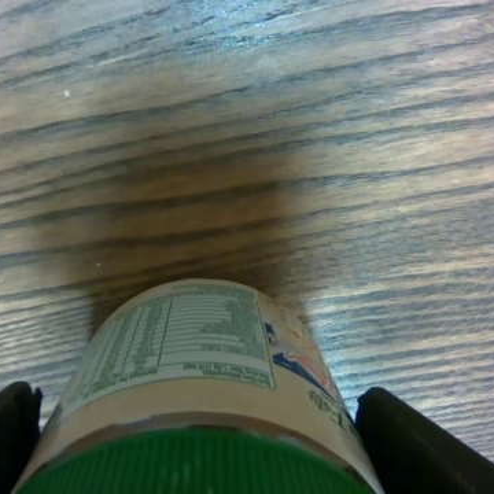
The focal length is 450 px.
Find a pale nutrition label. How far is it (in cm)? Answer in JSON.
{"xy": [188, 335], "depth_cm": 8.6}
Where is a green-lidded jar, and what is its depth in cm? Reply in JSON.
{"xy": [201, 410], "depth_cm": 6.5}
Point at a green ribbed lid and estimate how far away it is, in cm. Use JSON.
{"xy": [179, 460], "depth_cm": 5.7}
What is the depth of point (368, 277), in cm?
12.1
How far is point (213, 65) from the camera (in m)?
0.106
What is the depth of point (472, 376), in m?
0.130
